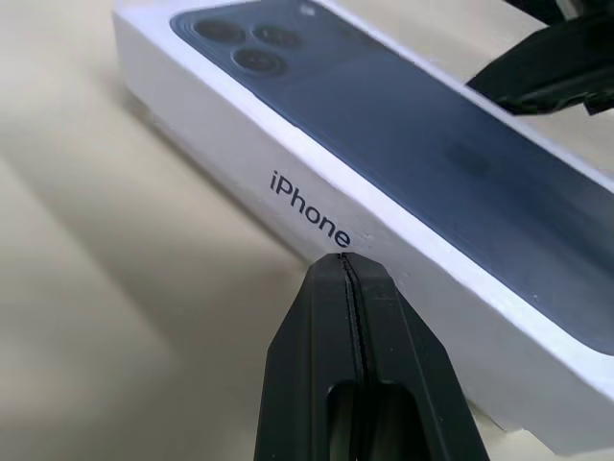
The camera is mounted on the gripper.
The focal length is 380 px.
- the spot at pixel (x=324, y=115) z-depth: 0.108 meters
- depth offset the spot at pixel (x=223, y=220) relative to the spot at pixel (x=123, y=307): 0.026 meters
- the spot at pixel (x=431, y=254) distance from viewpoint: 0.086 meters
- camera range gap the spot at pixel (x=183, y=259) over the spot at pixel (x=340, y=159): 0.022 meters
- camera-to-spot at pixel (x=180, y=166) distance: 0.141 meters
